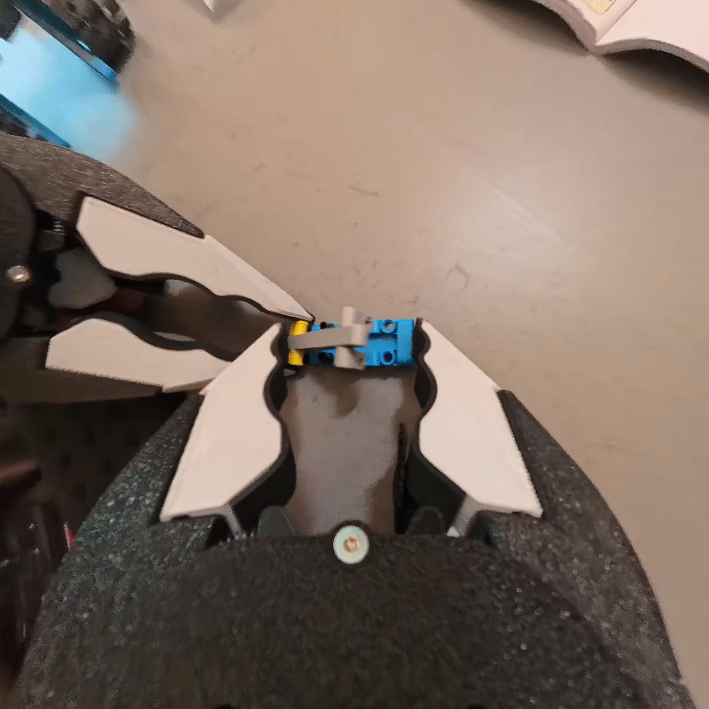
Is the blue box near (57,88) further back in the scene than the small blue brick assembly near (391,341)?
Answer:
yep
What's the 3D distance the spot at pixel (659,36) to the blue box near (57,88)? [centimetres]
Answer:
Roughly 42.2 cm.
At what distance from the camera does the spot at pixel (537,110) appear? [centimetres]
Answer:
Its depth is about 15.6 cm.
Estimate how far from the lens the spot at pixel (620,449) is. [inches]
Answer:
It's about 5.1 in away.
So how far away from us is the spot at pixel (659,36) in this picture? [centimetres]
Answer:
13.3 cm.
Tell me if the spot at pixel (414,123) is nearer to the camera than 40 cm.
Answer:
yep
